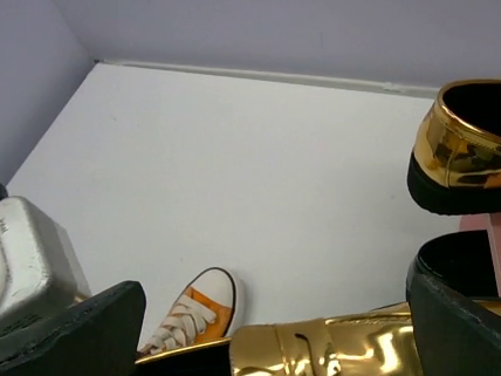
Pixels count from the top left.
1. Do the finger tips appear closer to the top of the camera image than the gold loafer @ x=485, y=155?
No.
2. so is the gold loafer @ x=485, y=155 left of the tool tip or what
No.
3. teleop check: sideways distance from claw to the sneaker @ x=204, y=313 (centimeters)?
9.6 centimeters to the left.
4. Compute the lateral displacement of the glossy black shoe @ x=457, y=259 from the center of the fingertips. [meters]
Close to 0.166 meters to the right.
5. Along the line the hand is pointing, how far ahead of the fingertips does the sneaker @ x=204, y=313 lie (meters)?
It's 0.193 meters.
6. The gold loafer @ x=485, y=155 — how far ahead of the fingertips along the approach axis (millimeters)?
165 millimeters from the fingertips.
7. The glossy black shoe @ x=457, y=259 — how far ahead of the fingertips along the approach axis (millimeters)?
About 181 millimeters along the axis.
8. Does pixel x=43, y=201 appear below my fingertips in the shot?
No.
